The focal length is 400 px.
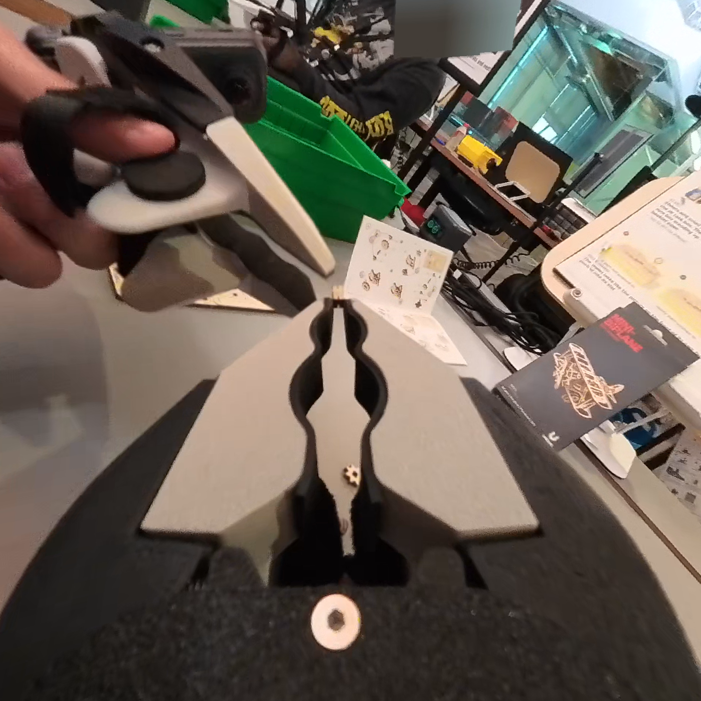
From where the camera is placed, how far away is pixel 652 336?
0.464m

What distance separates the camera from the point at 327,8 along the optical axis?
1204 mm

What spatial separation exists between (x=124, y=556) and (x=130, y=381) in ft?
0.627

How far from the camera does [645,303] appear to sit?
1.663 ft

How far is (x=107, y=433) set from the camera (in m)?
0.201

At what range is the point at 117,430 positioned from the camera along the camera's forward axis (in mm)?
205

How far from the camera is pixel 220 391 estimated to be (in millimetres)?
91

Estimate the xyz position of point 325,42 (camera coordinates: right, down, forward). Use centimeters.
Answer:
(-7.4, -90.5, 116.7)

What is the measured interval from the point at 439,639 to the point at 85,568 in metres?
0.050

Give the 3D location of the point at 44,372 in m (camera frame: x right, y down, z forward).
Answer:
(-0.156, 0.011, 0.203)

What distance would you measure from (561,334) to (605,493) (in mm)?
1367

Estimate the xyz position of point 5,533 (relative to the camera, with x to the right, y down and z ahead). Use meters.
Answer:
(-0.132, 0.070, 0.154)

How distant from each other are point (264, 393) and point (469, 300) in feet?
2.003

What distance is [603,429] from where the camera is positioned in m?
0.622

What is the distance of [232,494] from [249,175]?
10.5cm

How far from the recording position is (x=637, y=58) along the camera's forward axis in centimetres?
464.9

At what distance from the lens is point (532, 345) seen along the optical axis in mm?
692
